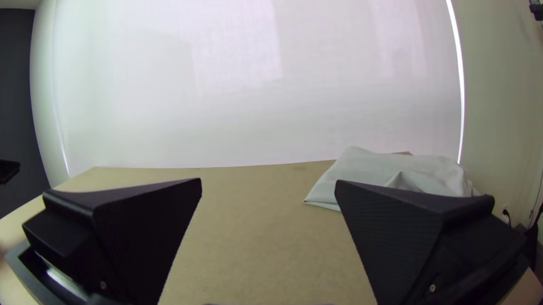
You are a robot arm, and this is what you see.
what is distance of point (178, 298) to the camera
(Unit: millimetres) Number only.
188

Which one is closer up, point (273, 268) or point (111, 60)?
point (273, 268)

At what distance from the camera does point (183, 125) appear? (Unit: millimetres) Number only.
616

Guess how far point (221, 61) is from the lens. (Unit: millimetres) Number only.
547

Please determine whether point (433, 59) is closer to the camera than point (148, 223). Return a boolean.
False

